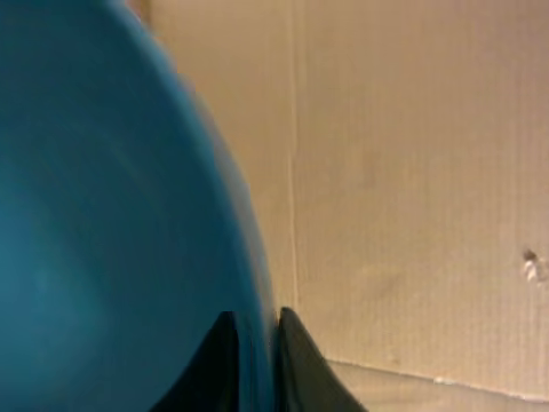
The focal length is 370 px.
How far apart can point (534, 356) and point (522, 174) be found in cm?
14.3

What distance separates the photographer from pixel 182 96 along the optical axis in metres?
0.400

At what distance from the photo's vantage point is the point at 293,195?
0.366m

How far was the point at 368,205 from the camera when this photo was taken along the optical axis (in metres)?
0.338

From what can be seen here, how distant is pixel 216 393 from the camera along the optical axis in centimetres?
6.2

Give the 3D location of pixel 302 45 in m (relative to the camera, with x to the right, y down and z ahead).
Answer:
(0.025, -0.149, 0.345)

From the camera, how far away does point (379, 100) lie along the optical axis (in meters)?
0.323

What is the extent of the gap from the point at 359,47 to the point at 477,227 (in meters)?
0.178

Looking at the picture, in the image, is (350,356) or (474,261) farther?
(350,356)

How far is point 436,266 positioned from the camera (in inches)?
12.68

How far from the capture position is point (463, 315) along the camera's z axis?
0.319m

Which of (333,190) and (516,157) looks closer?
(516,157)

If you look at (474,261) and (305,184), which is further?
(305,184)

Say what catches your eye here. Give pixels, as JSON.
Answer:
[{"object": "dark blue dish", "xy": [34, 206]}]

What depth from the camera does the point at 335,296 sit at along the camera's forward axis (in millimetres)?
362

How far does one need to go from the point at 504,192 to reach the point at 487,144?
0.128 ft

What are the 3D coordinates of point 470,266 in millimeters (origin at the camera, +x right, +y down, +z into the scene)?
(158, 49, 312)

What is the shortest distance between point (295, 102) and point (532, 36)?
18.3 centimetres
